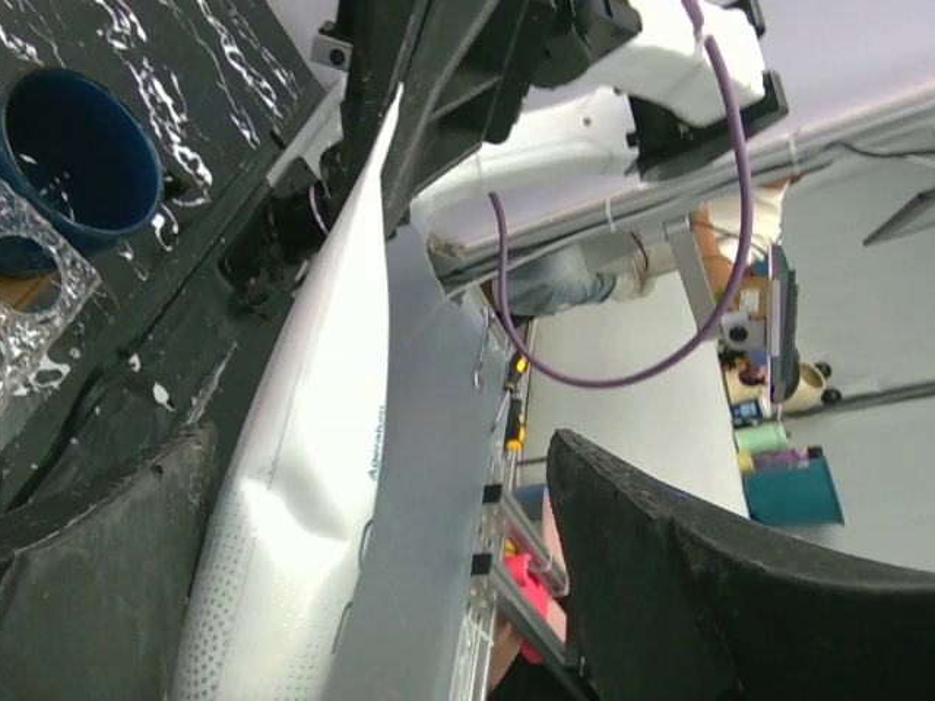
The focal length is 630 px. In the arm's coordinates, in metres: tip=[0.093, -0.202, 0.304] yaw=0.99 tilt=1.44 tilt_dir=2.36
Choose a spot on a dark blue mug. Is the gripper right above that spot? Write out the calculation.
Dark blue mug: at (53, 135)
Spot straight below the gripper: (379, 431)
Gap right in the image ≈ 0.000 m
Gap up in the image ≈ 0.220 m
Image right, in the arm's axes = (cos(yaw), sin(yaw)) = (cos(0.99), sin(0.99)) = (0.549, 0.836)
Image up, in the arm's axes = (-sin(yaw), cos(yaw)) = (-0.836, 0.549)
Move = gap right · image right + gap up · image up = 0.000 · (0.549, 0.836) + 0.220 · (-0.836, 0.549) = (-0.184, 0.121) m
Target = tip + move = (0.093, -0.202) + (-0.184, 0.121) = (-0.091, -0.081) m
Distance to move = √((-0.184)² + 0.121²) = 0.220 m
Lined up (within 0.02 m)? 0.220 ≥ 0.02, so no
